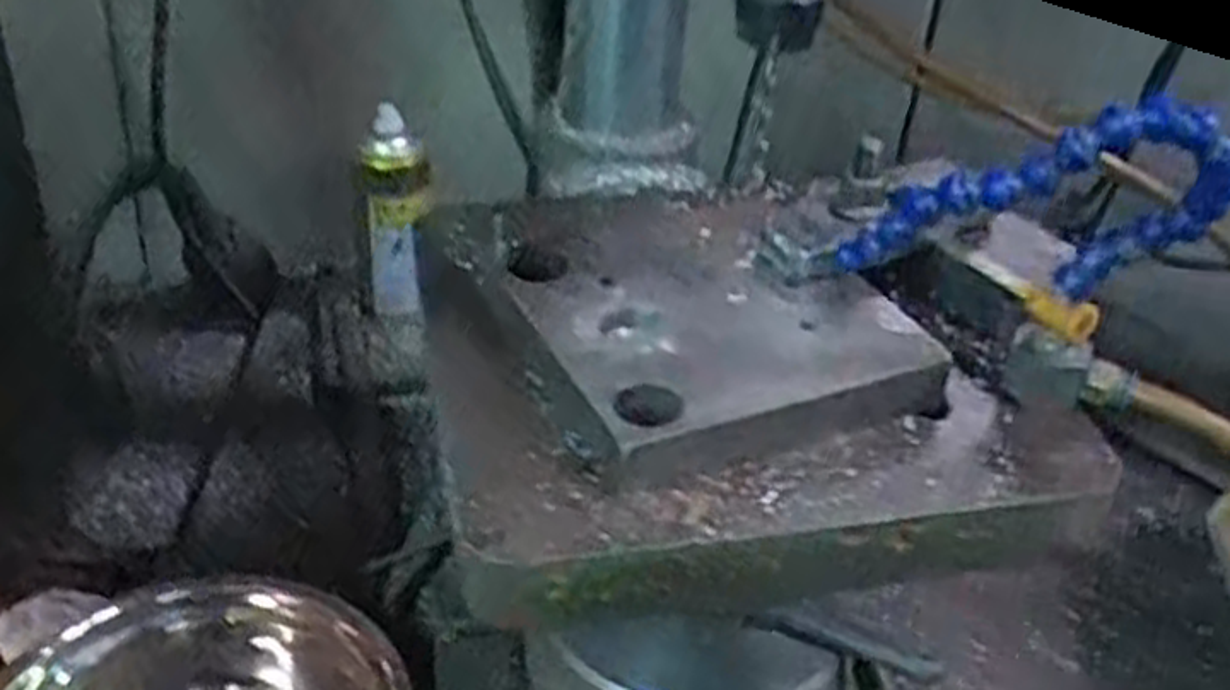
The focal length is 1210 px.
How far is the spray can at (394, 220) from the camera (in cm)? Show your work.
Endpoints: (387, 101), (411, 315)
Physical size ≈ 18.1 cm
Apparent size = √((411 - 387)² + (315 - 101)²) = 215 px
Distance = focal length × physical size / apparent size = 1210 × 18.1 / 215 = 101.9 cm
